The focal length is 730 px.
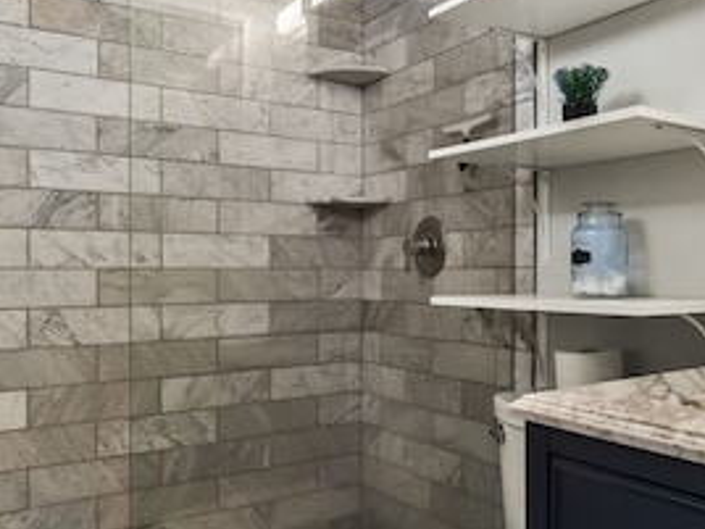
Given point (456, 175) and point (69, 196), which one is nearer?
point (456, 175)

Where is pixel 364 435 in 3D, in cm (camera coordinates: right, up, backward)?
(6, -54, -237)

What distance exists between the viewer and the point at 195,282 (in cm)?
221

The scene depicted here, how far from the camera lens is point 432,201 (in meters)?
2.28

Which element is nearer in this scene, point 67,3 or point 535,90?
point 535,90

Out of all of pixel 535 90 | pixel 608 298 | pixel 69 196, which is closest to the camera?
pixel 608 298

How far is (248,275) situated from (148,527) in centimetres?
73

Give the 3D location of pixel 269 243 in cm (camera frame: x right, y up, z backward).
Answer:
(-22, 6, -234)

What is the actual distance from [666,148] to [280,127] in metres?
1.22

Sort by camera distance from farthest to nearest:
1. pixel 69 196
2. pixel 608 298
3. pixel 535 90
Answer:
pixel 69 196
pixel 535 90
pixel 608 298

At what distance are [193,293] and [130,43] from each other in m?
0.74

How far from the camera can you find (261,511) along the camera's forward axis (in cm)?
227

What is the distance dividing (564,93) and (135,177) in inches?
52.6

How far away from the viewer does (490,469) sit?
1985mm

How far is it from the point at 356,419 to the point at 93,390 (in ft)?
2.74

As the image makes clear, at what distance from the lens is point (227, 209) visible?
2.30 m

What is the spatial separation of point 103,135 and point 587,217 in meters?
1.67

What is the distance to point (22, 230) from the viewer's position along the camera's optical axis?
8.45 ft

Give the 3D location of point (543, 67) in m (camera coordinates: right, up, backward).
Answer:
(0.53, 0.55, -1.97)

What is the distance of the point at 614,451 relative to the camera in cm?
90

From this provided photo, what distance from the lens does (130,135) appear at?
248cm

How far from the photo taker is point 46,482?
2552mm

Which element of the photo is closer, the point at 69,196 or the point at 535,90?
the point at 535,90
